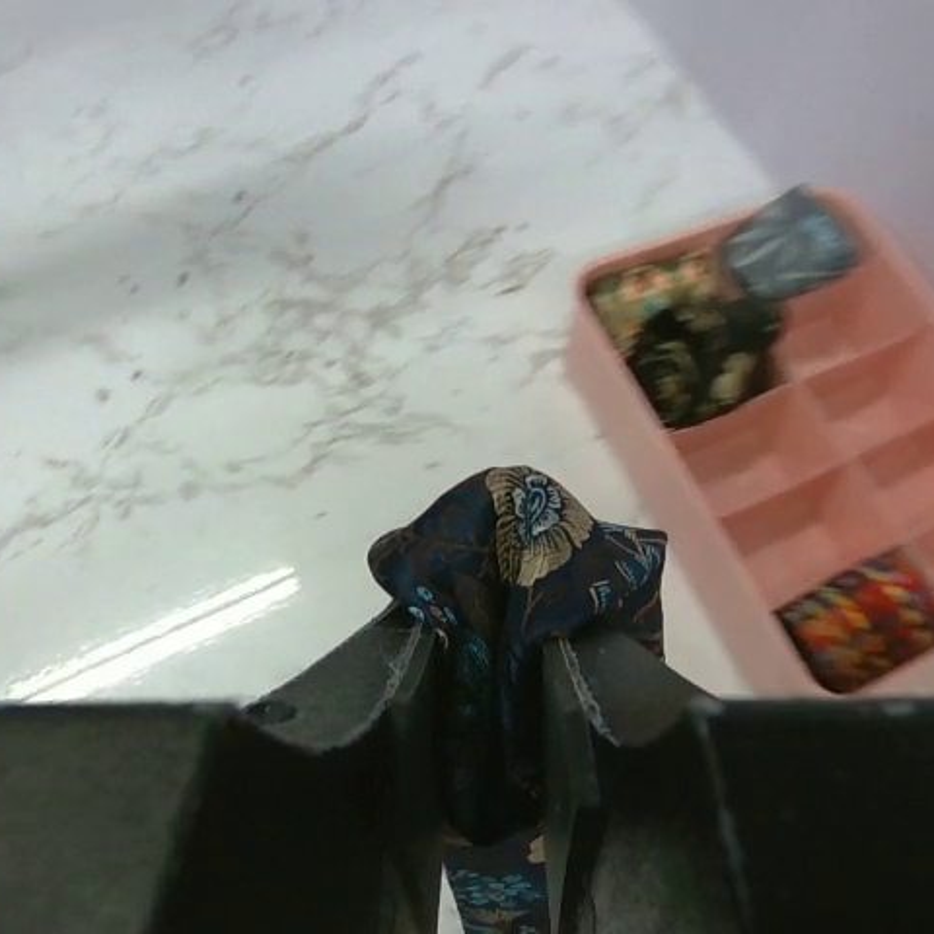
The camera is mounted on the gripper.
- Tell me if the fabric located at (878, 613) would slide into a 13 cm opening without touching the sides. Reply YES or NO.
- YES
- real length of the fabric located at (878, 613)?
- approximately 7.7 cm
- Compute the norm of the vector from the fabric located at (878, 613) to the pink compartment tray located at (890, 442).
- approximately 16.0 cm
- From the camera, how far is the pink compartment tray?
- approximately 50.9 cm
